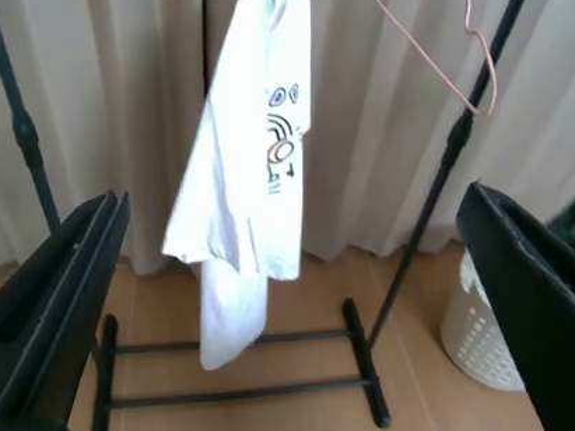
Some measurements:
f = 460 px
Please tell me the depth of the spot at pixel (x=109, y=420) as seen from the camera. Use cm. 114.7
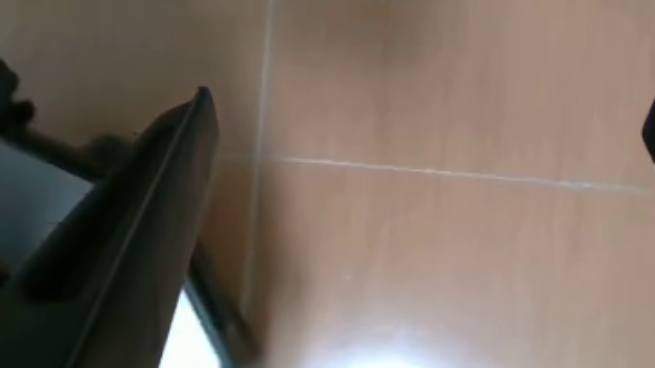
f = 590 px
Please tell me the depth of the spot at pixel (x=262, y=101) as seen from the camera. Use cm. 73.7
